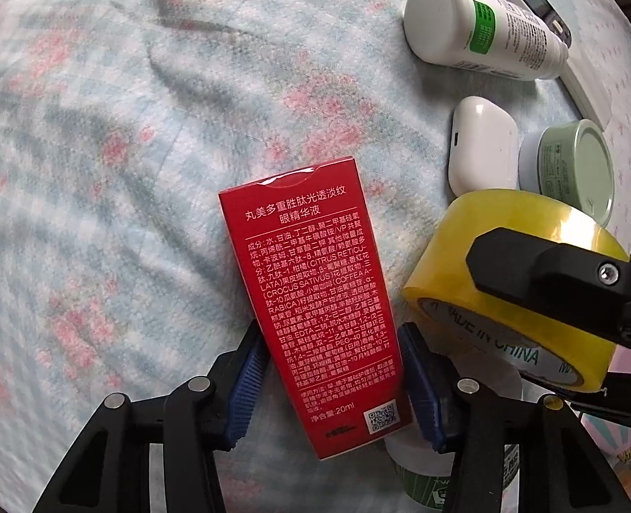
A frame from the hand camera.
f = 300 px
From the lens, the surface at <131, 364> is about 111 millimetres away.
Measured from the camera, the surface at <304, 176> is 81 millimetres away.
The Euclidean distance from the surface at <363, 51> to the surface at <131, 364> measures 180 millimetres.
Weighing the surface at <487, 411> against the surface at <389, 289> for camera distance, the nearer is the surface at <487, 411>.
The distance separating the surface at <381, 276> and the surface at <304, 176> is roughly 38 millimetres.
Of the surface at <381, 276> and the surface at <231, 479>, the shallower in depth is the surface at <381, 276>.
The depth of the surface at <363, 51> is 118 millimetres.
